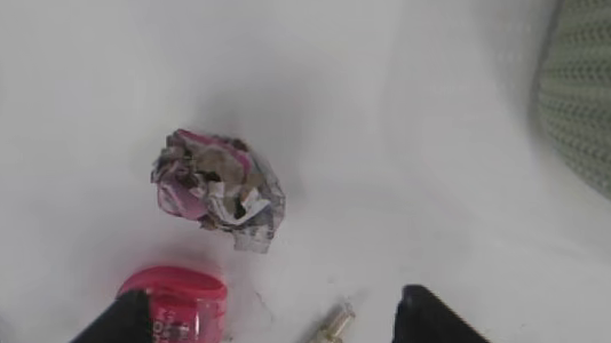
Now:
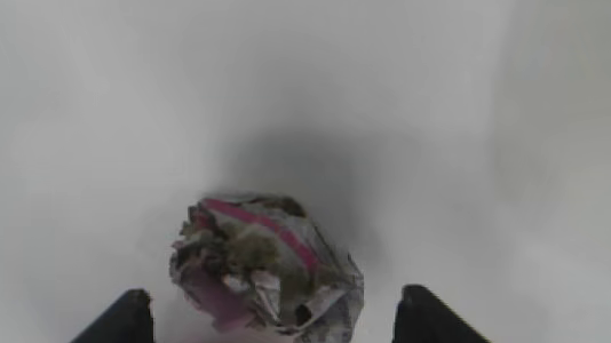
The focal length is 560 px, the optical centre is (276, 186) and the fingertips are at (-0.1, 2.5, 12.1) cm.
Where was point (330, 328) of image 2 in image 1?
[258, 227]
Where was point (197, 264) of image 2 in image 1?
[171, 171]
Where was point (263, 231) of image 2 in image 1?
[218, 146]
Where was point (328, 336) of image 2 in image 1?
[257, 233]
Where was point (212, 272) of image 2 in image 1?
[180, 181]
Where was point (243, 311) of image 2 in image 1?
[198, 206]
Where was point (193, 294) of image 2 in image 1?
[167, 190]
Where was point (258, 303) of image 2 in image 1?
[210, 209]
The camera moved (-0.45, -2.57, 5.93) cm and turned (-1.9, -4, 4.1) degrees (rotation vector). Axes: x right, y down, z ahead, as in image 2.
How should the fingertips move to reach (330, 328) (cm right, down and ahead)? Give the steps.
Same point in image 1: (258, 227)
Lens distortion: small
Without the rotation = (258, 227) rotated by (1.9, 4, -4.1) degrees = (299, 208)
Disparity in y = 208 − 328 = -120 px
Pixels from centre = 208 − 186 = 22 px
Depth = (focal length × move down − pixels from centre × move ahead) / disparity = (560 × (-2.57) − 22 × 5.93) / (-120) = (-1439.2 − 130.46) / (-120) = -1569.66 / (-120) = 13.1 cm
Right of the camera = (x − centre x) × depth / focal length = (330 − 276) × 13.1 / 560 = 1.3 cm
Down from the camera = (y − centre y) × depth / focal length = (328 − 186) × 13.1 / 560 = 3.3 cm
From the fingertips = (right, down, depth) − fingertips = (1.3, 3.3, 13.1) − (-0.1, 2.5, 12.1) = (1.4, 0.8, 1.0) cm
Between the fingers? maybe
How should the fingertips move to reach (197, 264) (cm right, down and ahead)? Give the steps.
Same point in image 1: (171, 171)
Lens distortion: small
Without the rotation = (171, 171) rotated by (1.9, 4, -4.1) degrees = (209, 159)
Disparity in y = 159 − 264 = -105 px
Pixels from centre = 159 − 186 = -27 px
Depth = (focal length × move down − pixels from centre × move ahead) / disparity = (560 × (-2.57) − (-27) × 5.93) / (-105) = (-1439.2 − (-160.11)) / (-105) = -1279.09 / (-105) = 12.2 cm
Right of the camera = (x − centre x) × depth / focal length = (197 − 276) × 12.2 / 560 = -1.7 cm
Down from the camera = (y − centre y) × depth / focal length = (264 − 186) × 12.2 / 560 = 1.7 cm
From the fingertips = (right, down, depth) − fingertips = (-1.7, 1.7, 12.2) − (-0.1, 2.5, 12.1) = (-1.6, -0.8, 0.1) cm
Between the fingers? yes
